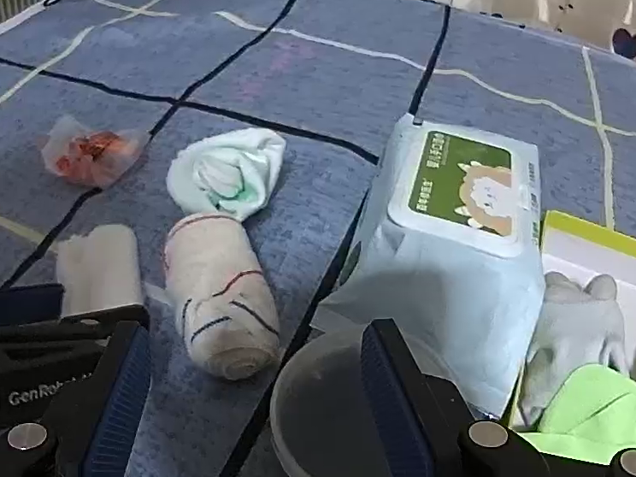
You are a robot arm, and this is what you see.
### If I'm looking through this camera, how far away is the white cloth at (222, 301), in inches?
8.8 in

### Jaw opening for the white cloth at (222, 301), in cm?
4.3 cm

